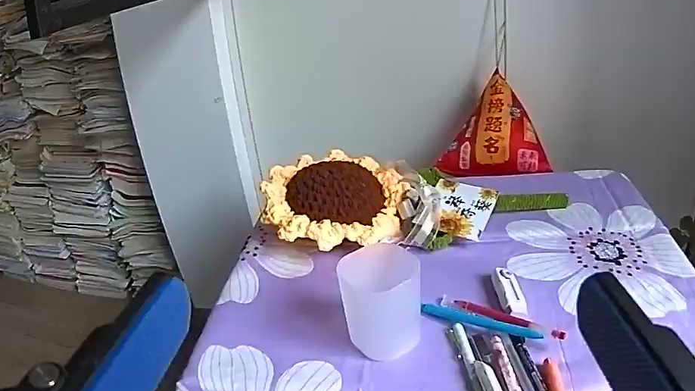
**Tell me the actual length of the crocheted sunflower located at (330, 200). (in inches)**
7.6

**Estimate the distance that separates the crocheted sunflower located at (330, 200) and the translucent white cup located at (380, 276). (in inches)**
6.7

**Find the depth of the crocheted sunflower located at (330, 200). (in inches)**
23.2

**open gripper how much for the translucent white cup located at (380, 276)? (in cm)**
7.1

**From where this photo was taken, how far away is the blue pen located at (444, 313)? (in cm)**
46.8

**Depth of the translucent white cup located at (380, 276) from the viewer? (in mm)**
443

